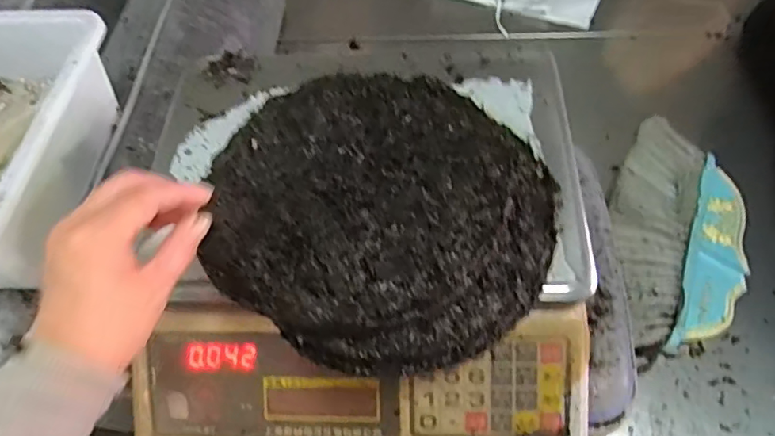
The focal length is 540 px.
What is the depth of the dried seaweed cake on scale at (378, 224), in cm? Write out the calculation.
Opposite edges: (200, 243), (557, 243)
True size across the view ~ 23.7 cm
Apparent size = 557 - 200 = 357 px
Distance from the camera = focal length * true size / apparent size = 540 * 23.7 / 357 = 35.8 cm
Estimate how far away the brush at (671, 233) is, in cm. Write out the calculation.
Opposite edges: (656, 115), (701, 339)
True size across the view ~ 28.0 cm
Apparent size = sqrt((701 - 656)**2 + (339 - 115)**2) = 228 px
Distance from the camera = focal length * true size / apparent size = 540 * 28.0 / 228 = 66.3 cm
